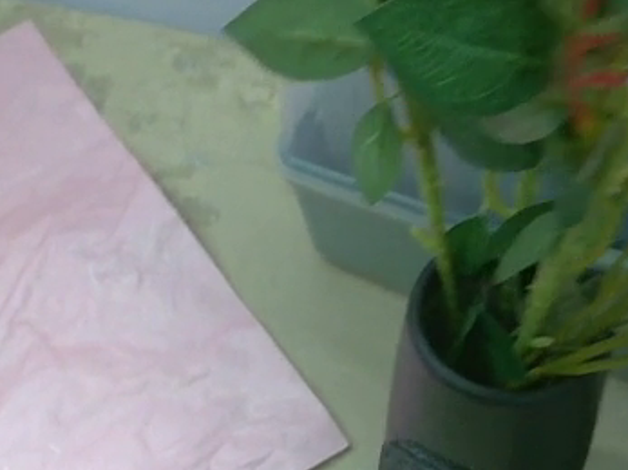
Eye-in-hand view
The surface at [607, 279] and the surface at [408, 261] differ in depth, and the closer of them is the surface at [607, 279].
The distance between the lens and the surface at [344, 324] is 21.3 inches.
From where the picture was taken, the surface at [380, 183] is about 10.0 inches away.
